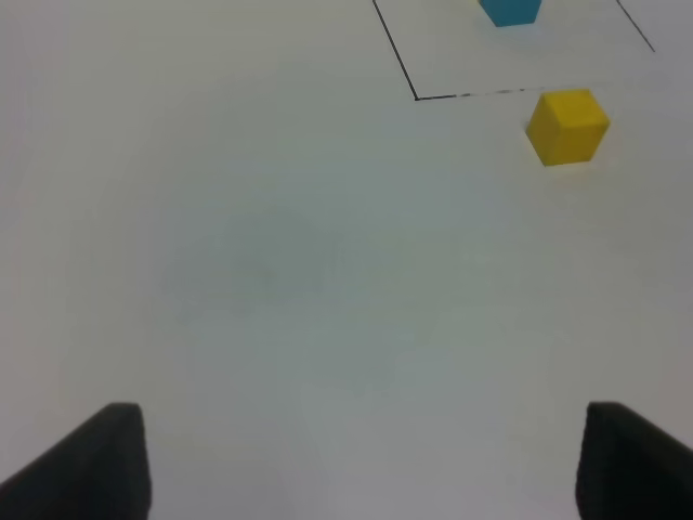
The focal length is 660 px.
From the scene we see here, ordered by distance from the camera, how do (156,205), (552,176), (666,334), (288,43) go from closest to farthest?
(666,334), (156,205), (552,176), (288,43)

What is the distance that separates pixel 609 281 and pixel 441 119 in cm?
18.0

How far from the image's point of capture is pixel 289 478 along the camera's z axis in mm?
349

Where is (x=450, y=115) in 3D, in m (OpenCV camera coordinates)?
(0.085, -0.113, 0.527)

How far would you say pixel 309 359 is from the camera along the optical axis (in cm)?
39.0

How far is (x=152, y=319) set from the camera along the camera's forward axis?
0.399 meters

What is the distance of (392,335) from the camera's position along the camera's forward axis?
1.326 ft

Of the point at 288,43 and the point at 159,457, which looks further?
the point at 288,43

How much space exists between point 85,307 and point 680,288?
0.382 m

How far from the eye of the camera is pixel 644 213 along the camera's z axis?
0.479 meters

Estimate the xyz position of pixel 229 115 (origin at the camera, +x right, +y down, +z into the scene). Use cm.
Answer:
(-8.9, -10.9, 50.9)

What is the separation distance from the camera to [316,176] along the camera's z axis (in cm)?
47.7

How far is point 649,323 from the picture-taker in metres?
0.422

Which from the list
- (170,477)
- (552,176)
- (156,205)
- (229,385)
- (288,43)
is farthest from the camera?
(288,43)

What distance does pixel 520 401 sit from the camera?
384 millimetres

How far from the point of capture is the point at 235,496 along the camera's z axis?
0.342 m

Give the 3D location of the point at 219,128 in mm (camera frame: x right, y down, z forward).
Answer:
(-95, -97, 500)

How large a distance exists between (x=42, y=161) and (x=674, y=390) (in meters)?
0.440

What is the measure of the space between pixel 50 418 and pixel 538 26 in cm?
51.6

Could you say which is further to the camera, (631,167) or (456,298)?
(631,167)

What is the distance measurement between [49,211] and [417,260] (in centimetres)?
24.7

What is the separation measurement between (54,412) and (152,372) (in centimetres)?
5.4

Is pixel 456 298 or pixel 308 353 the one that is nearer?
pixel 308 353
